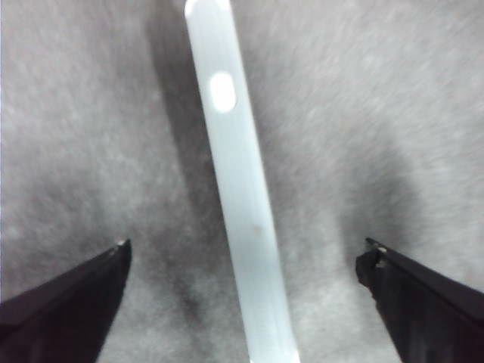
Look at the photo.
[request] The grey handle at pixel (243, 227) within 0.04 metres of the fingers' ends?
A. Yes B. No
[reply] A
